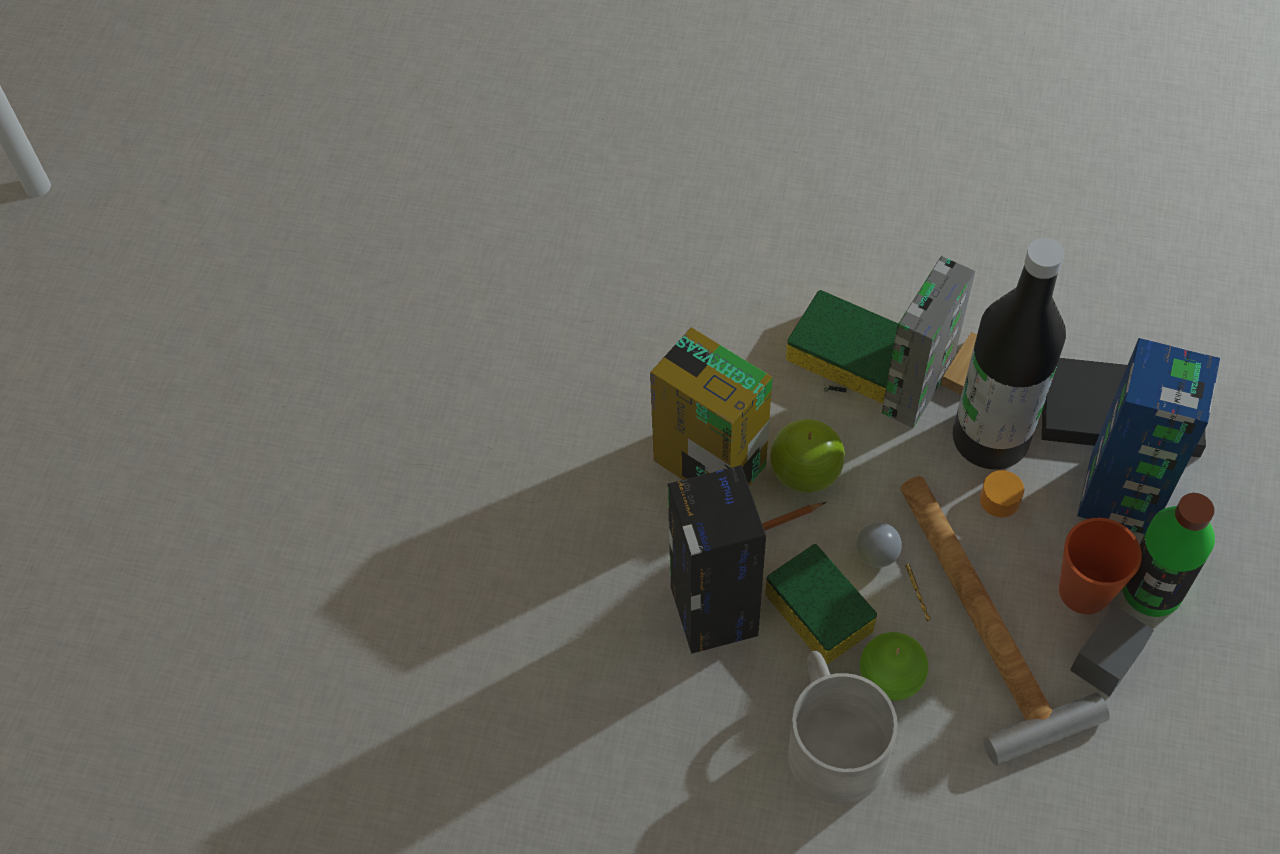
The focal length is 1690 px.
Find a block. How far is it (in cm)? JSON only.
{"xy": [1111, 650], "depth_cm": 149.6}
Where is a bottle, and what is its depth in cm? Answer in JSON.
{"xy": [1012, 365], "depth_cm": 148.5}
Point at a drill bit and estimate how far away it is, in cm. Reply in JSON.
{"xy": [916, 589], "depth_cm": 157.3}
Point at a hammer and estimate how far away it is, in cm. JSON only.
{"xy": [1000, 644], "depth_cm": 152.0}
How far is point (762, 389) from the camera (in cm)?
150.6
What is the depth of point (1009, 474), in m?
1.609
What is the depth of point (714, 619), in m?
1.498
